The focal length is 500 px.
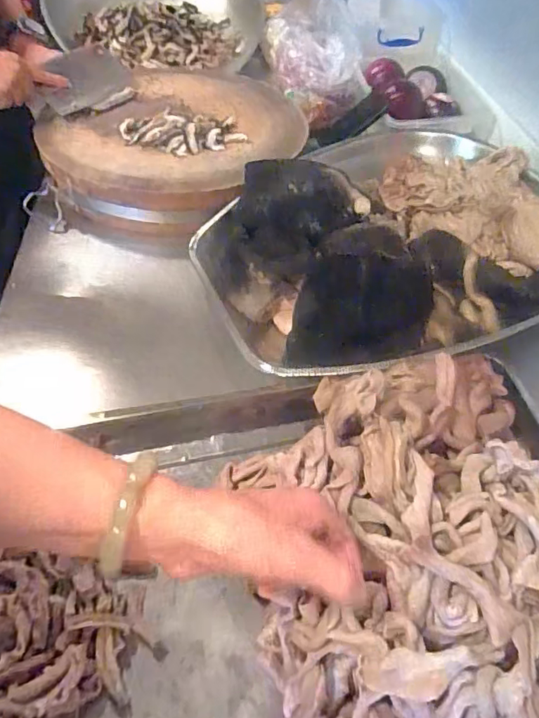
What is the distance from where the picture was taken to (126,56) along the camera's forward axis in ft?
3.779

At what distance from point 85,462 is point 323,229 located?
44.6cm

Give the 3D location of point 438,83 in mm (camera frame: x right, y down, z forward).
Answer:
(366, -599, 984)

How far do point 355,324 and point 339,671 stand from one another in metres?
0.333

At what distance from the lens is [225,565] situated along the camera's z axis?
0.307m

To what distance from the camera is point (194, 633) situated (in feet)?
1.530

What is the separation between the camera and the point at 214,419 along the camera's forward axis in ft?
1.873

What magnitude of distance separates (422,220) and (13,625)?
623mm

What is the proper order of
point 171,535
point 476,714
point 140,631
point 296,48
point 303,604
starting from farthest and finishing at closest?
1. point 296,48
2. point 140,631
3. point 303,604
4. point 476,714
5. point 171,535

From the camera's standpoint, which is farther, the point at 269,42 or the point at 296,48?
the point at 269,42

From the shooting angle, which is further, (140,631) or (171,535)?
(140,631)

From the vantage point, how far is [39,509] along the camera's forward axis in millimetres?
293

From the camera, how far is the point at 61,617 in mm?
467

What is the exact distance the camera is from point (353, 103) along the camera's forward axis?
0.976 m

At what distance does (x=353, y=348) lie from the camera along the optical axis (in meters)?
0.599

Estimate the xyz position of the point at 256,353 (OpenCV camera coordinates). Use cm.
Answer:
(-1.2, -1.1, 58.3)

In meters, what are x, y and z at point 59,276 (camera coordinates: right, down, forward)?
(-0.291, -0.125, 0.749)

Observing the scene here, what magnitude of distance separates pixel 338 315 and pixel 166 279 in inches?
11.04

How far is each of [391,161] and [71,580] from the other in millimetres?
702

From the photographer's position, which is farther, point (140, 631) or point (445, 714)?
point (140, 631)

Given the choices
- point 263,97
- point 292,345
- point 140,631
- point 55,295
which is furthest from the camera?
point 263,97

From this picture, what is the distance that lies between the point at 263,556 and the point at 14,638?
0.825 ft

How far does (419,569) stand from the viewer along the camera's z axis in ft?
1.257
